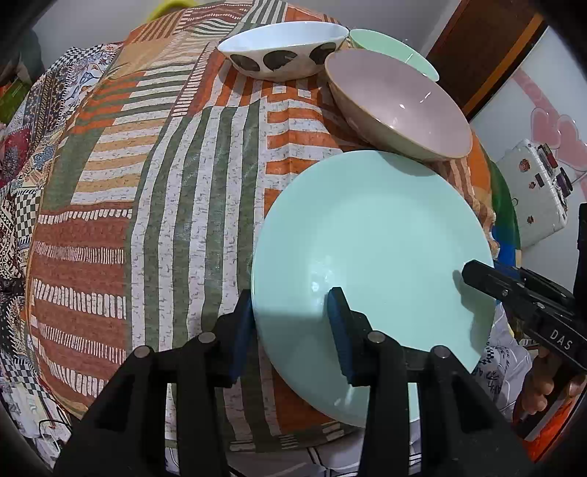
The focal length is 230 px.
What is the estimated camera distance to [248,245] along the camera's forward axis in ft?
0.467

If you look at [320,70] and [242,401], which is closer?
[242,401]

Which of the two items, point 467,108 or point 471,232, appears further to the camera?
point 467,108

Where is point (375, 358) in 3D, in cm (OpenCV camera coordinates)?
(2.8, 4.2, 6.6)

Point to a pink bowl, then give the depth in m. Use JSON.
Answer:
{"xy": [400, 106], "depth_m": 0.203}

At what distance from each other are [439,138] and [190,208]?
0.765ft

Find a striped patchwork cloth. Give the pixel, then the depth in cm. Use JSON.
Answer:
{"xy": [165, 206], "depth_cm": 14.8}

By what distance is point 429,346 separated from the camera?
4.69 inches

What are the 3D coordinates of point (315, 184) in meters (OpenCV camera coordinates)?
(0.013, -0.033, 0.137)

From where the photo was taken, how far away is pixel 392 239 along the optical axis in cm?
14.4

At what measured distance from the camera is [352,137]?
0.176 meters

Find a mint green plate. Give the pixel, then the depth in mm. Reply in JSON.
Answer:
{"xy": [374, 250], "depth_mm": 140}

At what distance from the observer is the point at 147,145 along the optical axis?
0.539 ft

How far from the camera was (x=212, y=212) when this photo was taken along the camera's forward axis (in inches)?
5.98

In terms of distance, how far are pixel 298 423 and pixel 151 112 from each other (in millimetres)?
308

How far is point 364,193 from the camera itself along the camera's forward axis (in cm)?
14.7

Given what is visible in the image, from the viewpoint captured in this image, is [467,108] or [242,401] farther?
[467,108]

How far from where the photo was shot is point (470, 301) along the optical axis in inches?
5.17

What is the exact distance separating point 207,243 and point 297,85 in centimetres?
17.7

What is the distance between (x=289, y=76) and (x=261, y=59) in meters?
0.037
